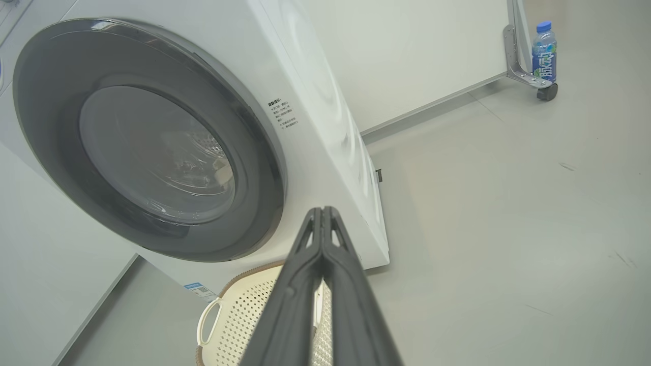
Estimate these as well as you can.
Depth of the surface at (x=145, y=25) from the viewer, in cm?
30.4
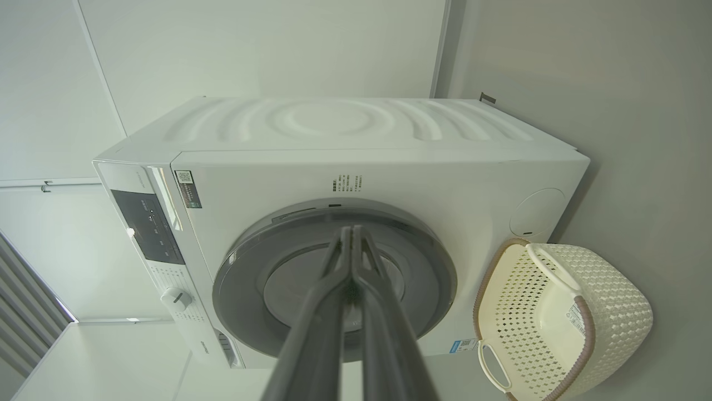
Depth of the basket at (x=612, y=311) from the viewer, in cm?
34.6
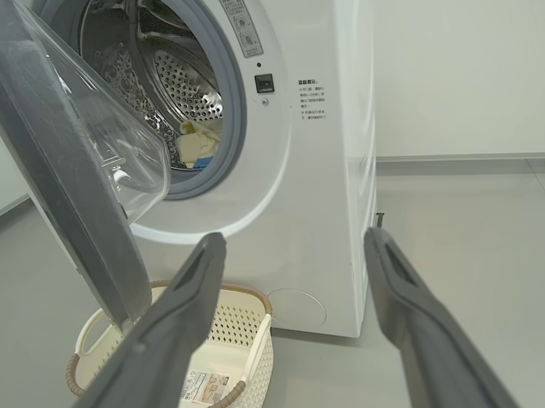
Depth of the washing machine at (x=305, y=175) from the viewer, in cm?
44.9
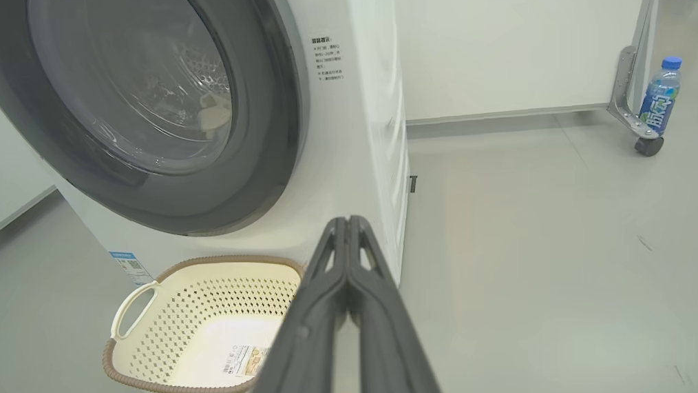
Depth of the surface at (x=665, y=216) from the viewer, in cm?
67.6
